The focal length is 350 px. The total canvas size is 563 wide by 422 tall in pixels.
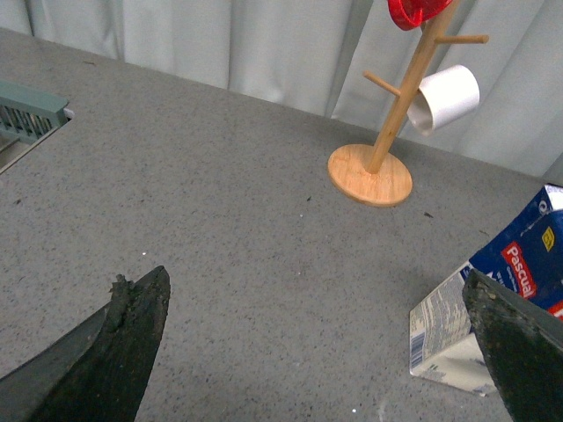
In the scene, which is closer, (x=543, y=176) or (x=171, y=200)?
(x=171, y=200)

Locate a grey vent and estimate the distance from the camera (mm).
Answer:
(27, 115), 527 mm

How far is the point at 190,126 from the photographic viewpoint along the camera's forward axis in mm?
545

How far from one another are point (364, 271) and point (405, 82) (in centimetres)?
23.1

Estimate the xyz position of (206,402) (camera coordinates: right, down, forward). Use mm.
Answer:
(-62, 155, 291)

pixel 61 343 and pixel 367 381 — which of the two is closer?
pixel 61 343

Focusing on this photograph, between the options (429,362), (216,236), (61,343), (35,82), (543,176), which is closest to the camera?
(61,343)

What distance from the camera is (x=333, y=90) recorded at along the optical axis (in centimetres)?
60.2

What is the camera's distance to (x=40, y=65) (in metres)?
0.59

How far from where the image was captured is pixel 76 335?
70 mm

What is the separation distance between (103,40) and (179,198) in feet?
1.33

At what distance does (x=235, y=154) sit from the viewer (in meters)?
0.52

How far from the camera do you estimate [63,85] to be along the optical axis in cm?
56.4

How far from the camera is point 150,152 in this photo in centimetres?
48.9

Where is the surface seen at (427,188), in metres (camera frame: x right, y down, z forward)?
(0.226, -0.042, 0.541)

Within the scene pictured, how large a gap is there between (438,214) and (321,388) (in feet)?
1.02

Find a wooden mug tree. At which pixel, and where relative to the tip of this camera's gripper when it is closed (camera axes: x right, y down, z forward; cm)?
[390,128], offset (13.3, -13.3, 36.0)

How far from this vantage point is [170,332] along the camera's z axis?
32.4cm

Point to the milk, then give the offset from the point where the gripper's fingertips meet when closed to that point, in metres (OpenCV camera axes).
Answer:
[456,330], offset (0.137, 0.077, 0.191)

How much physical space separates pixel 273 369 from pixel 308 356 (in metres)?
0.04
